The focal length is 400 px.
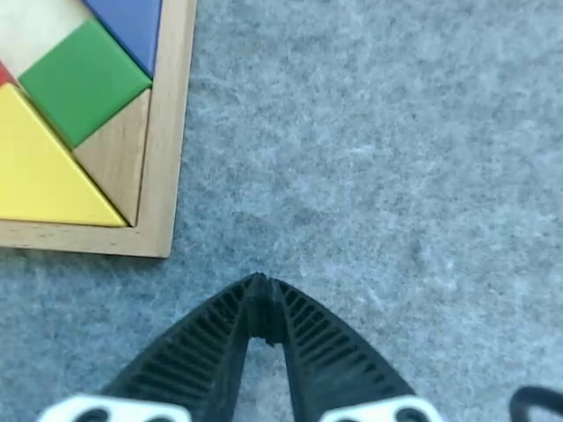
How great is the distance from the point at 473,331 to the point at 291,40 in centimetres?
12.0

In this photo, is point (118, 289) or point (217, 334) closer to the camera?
point (217, 334)

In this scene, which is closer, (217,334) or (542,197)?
(217,334)

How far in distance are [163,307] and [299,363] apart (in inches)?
2.60

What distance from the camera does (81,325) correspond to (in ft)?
0.446

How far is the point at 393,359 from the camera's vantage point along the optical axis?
131 mm

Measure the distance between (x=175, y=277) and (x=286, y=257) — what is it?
0.039m

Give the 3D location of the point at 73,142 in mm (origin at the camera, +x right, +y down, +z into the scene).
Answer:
(-74, -23, 136)

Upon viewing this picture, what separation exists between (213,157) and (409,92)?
0.074m

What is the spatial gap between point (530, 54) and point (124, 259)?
0.528 ft

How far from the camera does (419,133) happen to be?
140mm

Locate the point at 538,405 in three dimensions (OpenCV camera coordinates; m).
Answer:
(0.079, 0.062, 0.126)

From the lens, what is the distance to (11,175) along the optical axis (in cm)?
13.5

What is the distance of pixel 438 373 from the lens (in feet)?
0.425

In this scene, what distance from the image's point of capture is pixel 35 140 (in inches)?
5.35

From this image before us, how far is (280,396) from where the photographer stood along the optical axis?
0.130 m

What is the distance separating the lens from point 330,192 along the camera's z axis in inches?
5.46

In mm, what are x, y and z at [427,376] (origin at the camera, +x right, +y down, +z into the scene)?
(44, 54, 129)

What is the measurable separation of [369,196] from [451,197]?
0.028 m

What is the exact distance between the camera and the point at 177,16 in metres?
0.141
